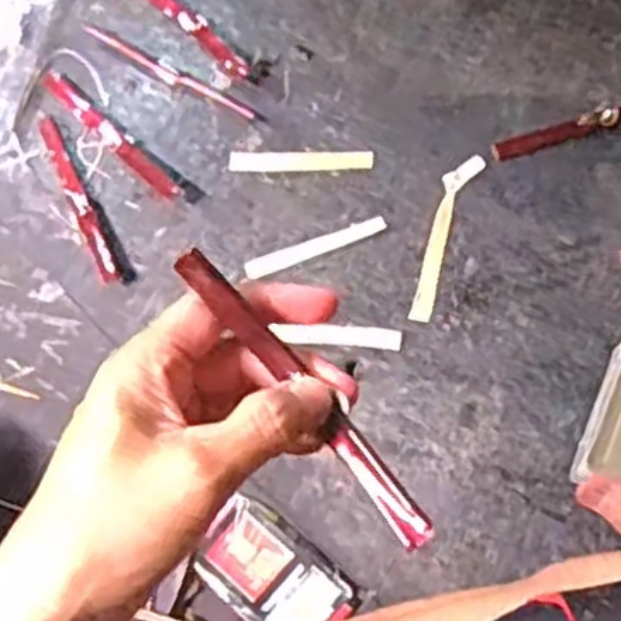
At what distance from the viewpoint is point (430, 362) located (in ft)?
2.031

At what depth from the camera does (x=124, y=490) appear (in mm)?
301

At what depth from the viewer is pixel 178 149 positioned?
2.213 feet

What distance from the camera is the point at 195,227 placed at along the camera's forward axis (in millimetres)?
656

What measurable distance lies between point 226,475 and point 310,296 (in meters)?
0.083

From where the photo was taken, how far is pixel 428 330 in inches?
24.66

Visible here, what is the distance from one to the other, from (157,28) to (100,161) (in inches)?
4.56

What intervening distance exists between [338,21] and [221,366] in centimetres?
42.2

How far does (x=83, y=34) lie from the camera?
0.717 meters

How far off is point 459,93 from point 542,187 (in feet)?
0.305

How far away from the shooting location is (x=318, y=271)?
0.643m

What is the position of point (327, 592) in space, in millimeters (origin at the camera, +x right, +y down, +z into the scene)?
(11, 184, 598)

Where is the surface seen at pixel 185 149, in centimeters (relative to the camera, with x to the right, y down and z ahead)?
(-8.8, -11.2, 67.5)

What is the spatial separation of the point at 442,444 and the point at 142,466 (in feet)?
1.084

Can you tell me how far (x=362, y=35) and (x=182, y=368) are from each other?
438 millimetres

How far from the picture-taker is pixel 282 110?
0.682 m

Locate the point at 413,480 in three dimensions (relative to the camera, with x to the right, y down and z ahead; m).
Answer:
(0.067, 0.111, 0.599)

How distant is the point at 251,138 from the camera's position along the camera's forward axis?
0.675 m
